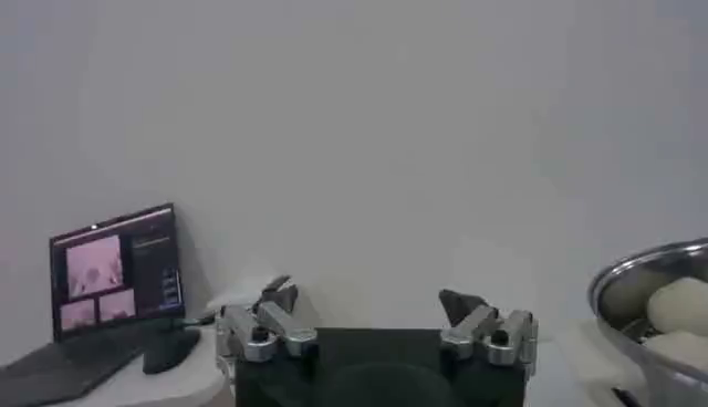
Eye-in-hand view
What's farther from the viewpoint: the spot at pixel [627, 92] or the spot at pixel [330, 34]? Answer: the spot at pixel [330, 34]
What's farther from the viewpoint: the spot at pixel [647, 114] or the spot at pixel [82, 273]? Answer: the spot at pixel [82, 273]
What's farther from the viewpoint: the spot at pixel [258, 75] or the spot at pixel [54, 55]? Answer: the spot at pixel [54, 55]
